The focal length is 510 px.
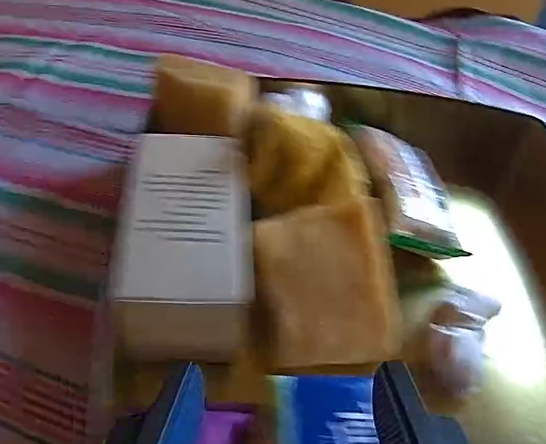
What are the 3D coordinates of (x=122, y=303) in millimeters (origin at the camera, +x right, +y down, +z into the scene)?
(-56, 30, 181)

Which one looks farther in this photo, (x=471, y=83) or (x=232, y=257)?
(x=471, y=83)

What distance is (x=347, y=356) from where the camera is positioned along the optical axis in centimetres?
20.9

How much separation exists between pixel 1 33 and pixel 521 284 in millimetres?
495

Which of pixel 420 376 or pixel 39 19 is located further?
pixel 39 19

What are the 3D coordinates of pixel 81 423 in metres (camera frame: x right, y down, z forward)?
(-0.083, 0.086, 0.194)

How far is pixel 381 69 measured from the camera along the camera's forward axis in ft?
1.457

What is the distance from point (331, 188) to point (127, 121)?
0.173 metres

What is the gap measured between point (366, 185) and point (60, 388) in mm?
191

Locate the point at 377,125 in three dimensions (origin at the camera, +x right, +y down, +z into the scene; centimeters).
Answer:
(7.0, -6.5, 33.1)

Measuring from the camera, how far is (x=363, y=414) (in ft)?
0.603

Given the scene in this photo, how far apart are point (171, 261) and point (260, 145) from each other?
7.6cm

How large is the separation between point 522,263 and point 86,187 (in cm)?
27.9

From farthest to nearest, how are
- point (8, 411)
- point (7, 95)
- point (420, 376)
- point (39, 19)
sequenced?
point (39, 19) > point (7, 95) > point (420, 376) > point (8, 411)

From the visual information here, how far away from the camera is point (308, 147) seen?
23.7cm

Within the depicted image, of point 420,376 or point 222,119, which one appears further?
point 222,119

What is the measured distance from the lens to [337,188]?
24.1 centimetres

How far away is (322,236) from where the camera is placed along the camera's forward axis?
216mm

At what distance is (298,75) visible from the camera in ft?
1.349

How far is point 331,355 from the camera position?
0.207 metres

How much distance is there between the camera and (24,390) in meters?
0.198

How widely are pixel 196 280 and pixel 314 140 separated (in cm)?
9.3

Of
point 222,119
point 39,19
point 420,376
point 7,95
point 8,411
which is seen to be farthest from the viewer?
point 39,19
